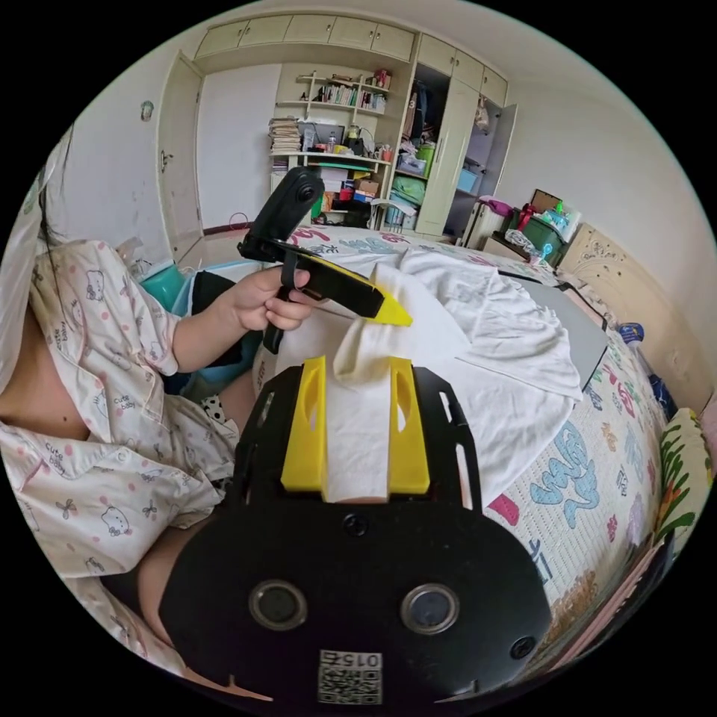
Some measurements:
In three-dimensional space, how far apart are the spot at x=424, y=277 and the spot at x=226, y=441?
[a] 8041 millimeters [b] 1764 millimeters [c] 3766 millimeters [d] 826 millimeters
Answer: d
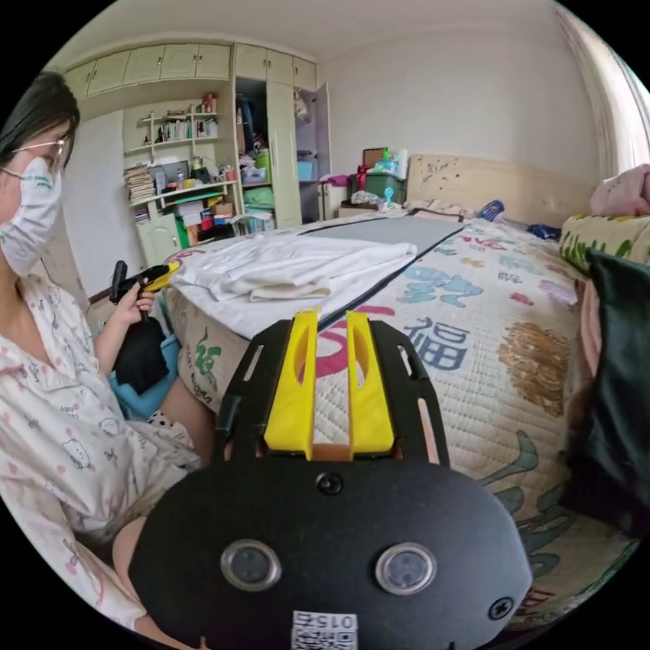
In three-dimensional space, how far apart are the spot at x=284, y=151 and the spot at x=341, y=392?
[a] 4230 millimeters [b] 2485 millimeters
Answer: a
